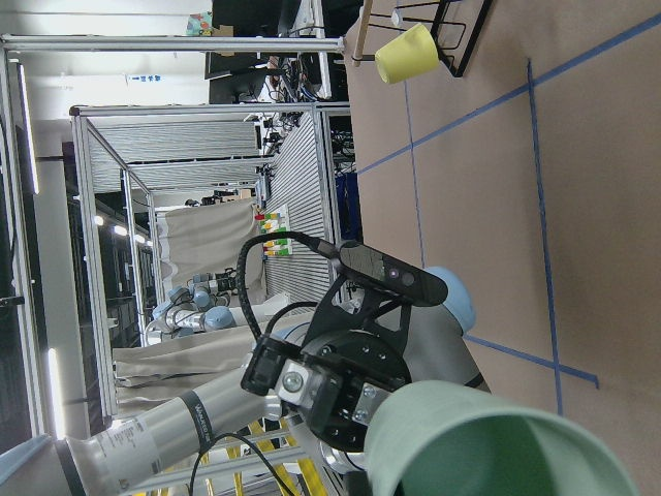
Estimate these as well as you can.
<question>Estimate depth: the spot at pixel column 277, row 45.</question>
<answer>approx. 1.360 m</answer>
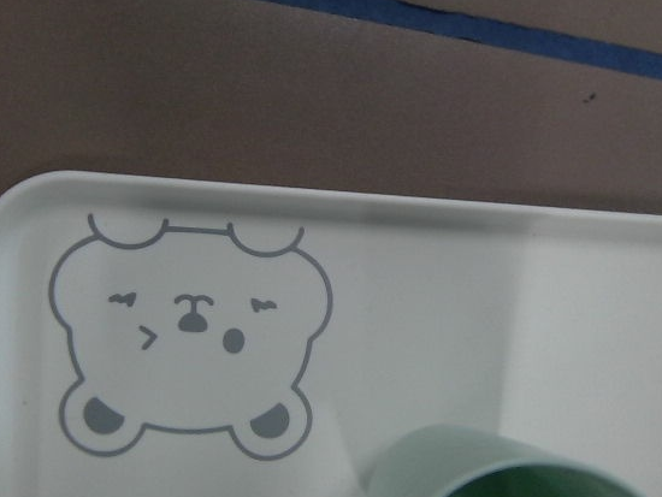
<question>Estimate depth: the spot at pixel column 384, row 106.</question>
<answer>approx. 0.211 m</answer>
